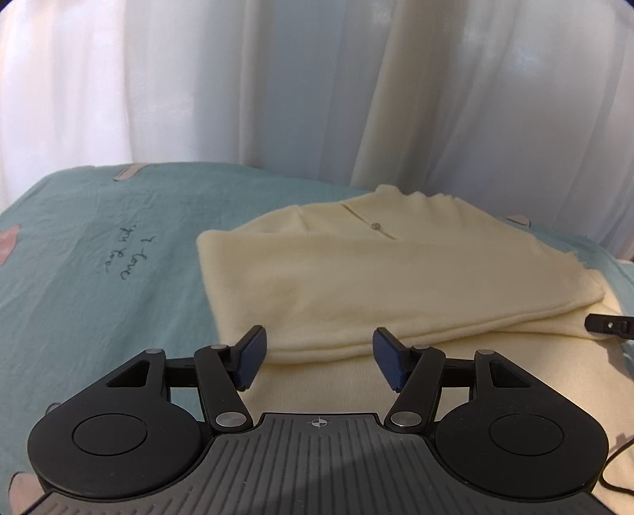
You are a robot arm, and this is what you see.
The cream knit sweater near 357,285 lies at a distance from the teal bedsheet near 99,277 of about 8.9 inches.
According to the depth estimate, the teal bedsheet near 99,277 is 8.4 inches from the camera.
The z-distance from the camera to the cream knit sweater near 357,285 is 8.8 inches.
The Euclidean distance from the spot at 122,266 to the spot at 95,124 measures 14.5 inches.
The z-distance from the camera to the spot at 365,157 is 15.6 inches.
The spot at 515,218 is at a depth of 17.0 inches.
